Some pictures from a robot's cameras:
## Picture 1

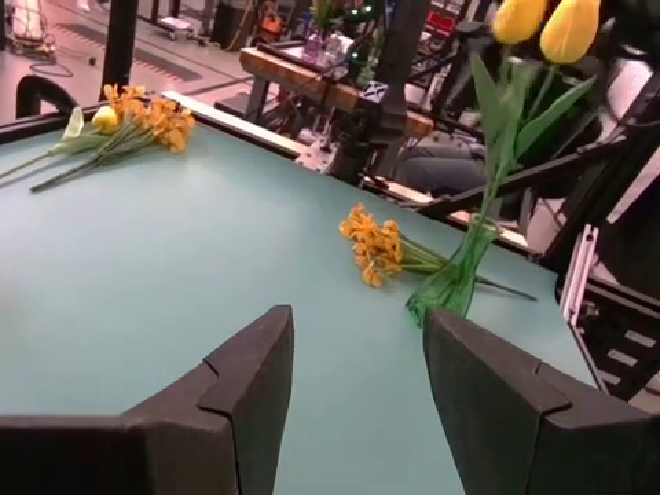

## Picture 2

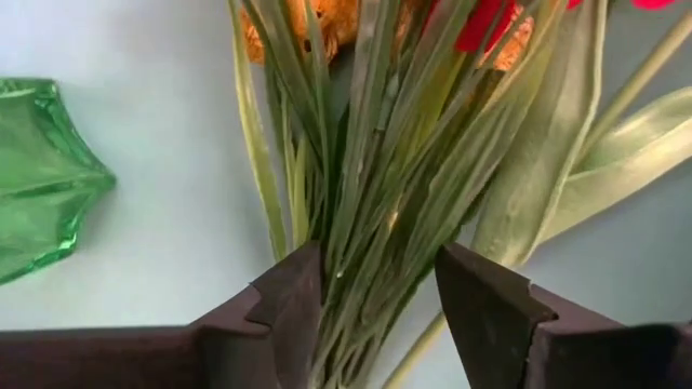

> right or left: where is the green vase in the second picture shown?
Left
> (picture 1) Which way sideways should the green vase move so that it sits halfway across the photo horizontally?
Left
